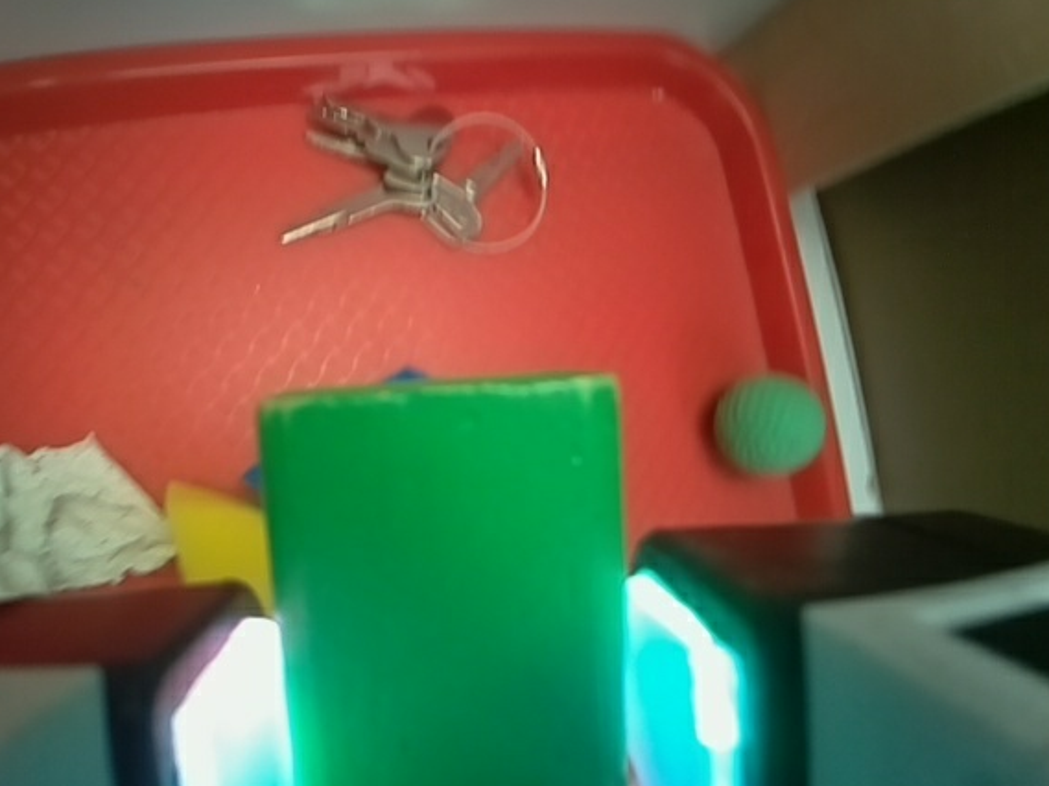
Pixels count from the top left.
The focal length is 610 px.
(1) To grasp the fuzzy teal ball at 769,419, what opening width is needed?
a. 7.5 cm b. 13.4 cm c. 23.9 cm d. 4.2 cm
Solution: d.
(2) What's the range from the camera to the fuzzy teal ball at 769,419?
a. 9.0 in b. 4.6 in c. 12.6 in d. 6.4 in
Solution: a.
